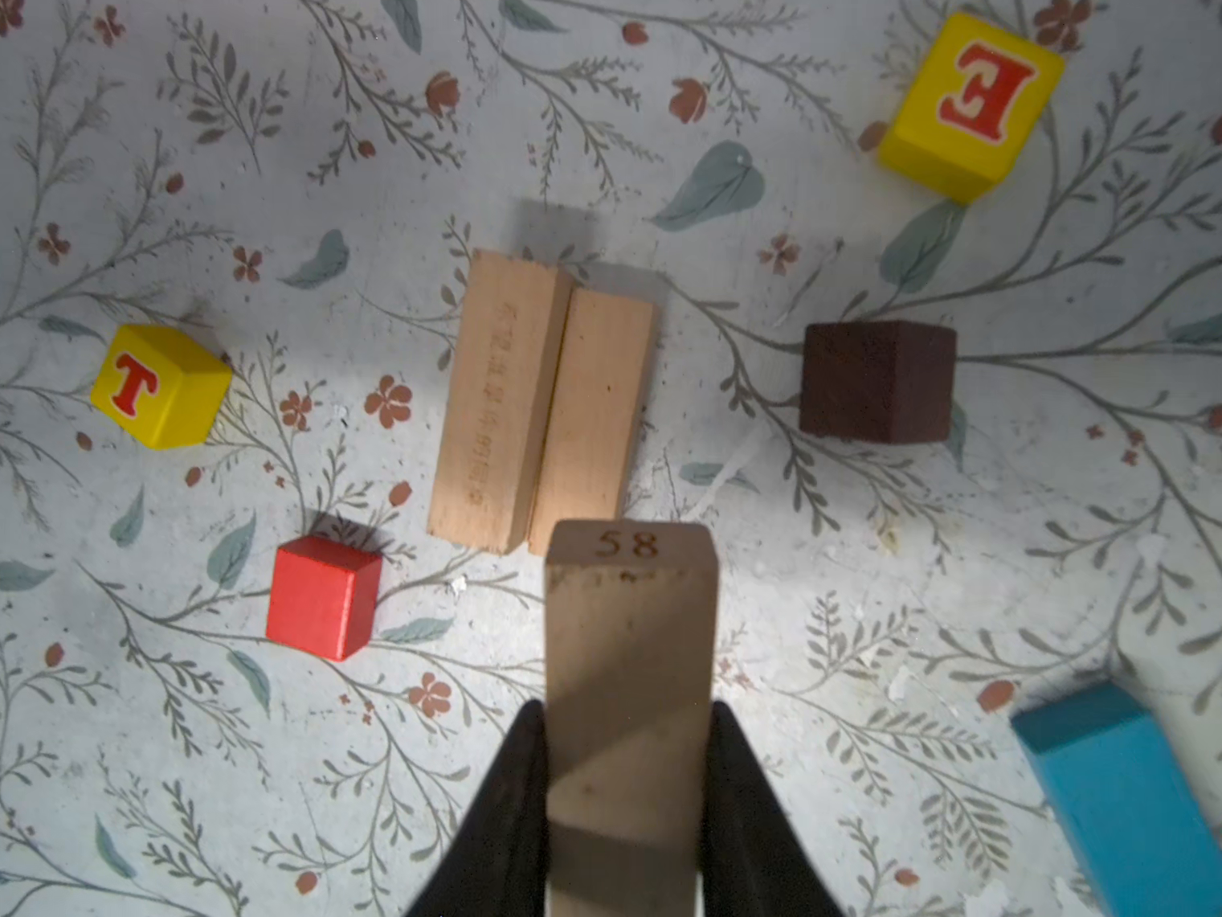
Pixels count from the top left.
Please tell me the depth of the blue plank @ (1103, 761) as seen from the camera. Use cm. Approx. 14.0cm.
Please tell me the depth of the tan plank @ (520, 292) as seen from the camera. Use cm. Approx. 14.1cm.
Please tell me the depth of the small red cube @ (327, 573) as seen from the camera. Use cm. Approx. 17.4cm.
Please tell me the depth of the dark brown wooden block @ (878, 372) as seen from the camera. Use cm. Approx. 13.8cm.
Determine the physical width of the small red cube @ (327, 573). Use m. Approx. 0.033m.
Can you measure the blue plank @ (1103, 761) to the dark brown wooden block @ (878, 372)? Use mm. Approx. 111mm.
